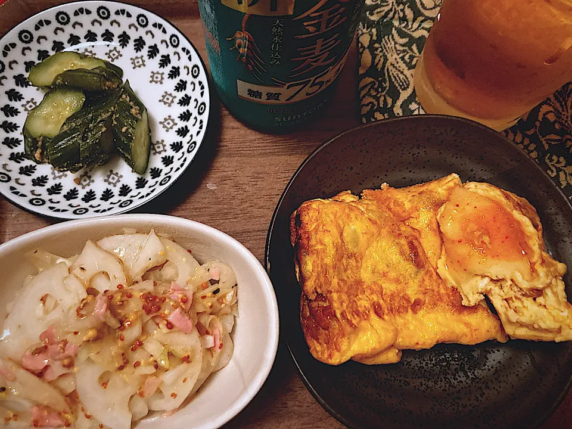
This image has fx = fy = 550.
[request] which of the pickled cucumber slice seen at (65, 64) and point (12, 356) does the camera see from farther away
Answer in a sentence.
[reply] The more distant is the pickled cucumber slice seen at (65, 64).
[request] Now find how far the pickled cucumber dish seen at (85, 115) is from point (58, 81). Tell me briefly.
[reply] Roughly 2.5 centimeters in a straight line.
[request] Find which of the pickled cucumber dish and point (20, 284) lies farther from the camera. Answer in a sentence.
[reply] It's the pickled cucumber dish.
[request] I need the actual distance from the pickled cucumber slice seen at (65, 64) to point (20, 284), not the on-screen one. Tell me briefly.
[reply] Roughly 10.9 centimeters.
